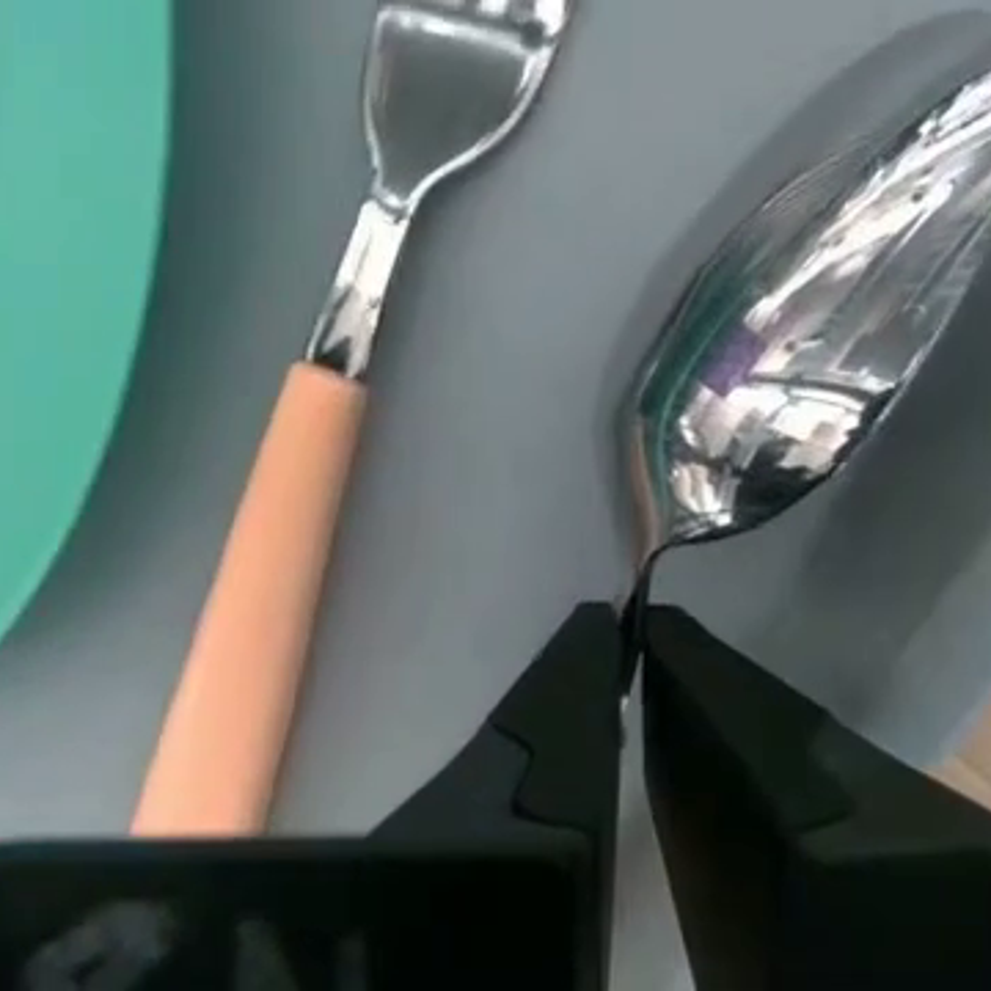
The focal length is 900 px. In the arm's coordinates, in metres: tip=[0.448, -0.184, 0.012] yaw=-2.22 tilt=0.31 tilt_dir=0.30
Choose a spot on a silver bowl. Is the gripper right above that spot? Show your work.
Silver bowl: pixel (829, 276)
Going straight down, the gripper lands at: (651, 604)
Gap right in the image ≈ 0.021 m
Gap up in the image ≈ 0.044 m
Image right, in the arm's axes = (cos(yaw), sin(yaw)) = (cos(-2.22), sin(-2.22)) = (-0.605, -0.797)
Image up, in the arm's axes = (-sin(yaw), cos(yaw)) = (0.797, -0.605)
Move = gap right × image right + gap up × image up = 0.021 × (-0.605, -0.797) + 0.044 × (0.797, -0.605) = (0.022, -0.043) m
New position = tip + move = (0.448, -0.184) + (0.022, -0.043) = (0.470, -0.227) m
Distance to move = √(0.022² + (-0.043)²) = 0.048 m
Lined up (within 0.02 m)? 0.048 ≥ 0.02, so no
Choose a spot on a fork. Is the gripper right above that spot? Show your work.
Fork: pixel (282, 524)
Going straight down, the gripper lands at: (651, 604)
Gap right in the image ≈ -0.052 m
Gap up in the image ≈ 0.011 m
Image right, in the arm's axes = (cos(yaw), sin(yaw)) = (cos(-2.22), sin(-2.22)) = (-0.605, -0.797)
Image up, in the arm's axes = (-sin(yaw), cos(yaw)) = (0.797, -0.605)
Move = gap right × image right + gap up × image up = -0.052 × (-0.605, -0.797) + 0.011 × (0.797, -0.605) = (0.040, 0.035) m
New position = tip + move = (0.448, -0.184) + (0.040, 0.035) = (0.488, -0.149) m
Distance to move = √(0.040² + 0.035²) = 0.053 m
Lined up (within 0.02 m)? 0.053 ≥ 0.02, so no
